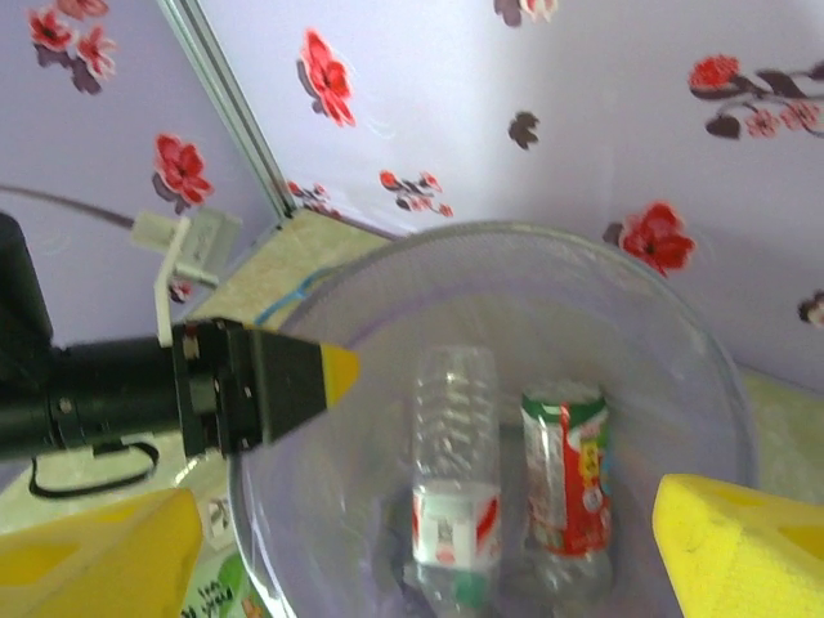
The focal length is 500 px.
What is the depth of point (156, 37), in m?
0.645
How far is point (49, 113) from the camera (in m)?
0.585
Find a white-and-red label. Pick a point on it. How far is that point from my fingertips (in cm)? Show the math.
Where the fingertips would meet: pixel (425, 506), depth ≈ 9.3 cm
White-and-red label: pixel (453, 525), depth ≈ 34.8 cm
Forward = object depth - fingertip depth = 34.8 - 9.3 = 25.5 cm
Right of the fingertips ≈ 2.5 cm
Down from the fingertips ≈ 11.4 cm
Distance = sqrt(forward^2 + right^2 + down^2) = sqrt(25.5^2 + 2.5^2 + 11.4^2) = 28.0 cm
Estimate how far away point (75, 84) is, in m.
0.594
